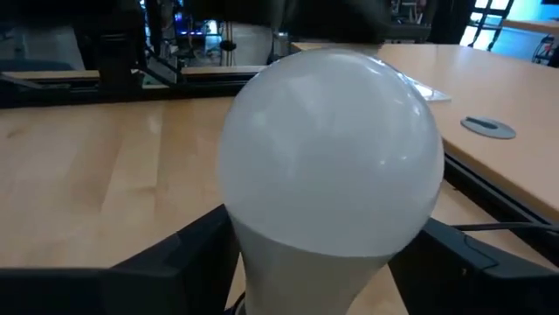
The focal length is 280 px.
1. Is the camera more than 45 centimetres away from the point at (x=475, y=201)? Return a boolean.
false
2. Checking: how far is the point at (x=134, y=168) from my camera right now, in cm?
29 centimetres
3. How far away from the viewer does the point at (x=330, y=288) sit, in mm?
73 millimetres
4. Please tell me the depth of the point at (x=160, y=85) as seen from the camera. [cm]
45 centimetres
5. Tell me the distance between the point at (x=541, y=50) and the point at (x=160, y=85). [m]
3.79 metres
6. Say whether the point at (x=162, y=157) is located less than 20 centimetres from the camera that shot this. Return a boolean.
false
